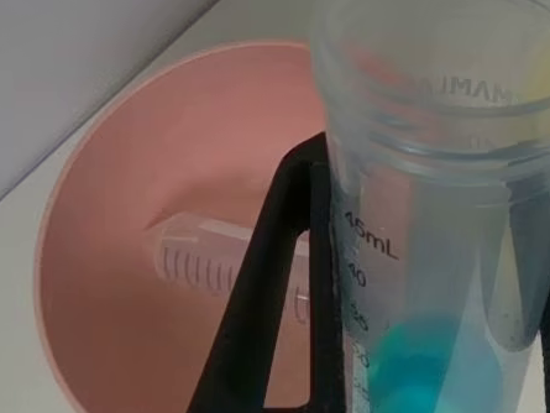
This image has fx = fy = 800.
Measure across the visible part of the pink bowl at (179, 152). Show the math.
Physical size ≈ 13.6 cm
Edges: (72, 403), (242, 43)
Size in pixels = √((242 − 72)² + (403 − 43)²) = 398 px
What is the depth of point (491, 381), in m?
0.112
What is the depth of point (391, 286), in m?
0.102
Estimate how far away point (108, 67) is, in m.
0.366
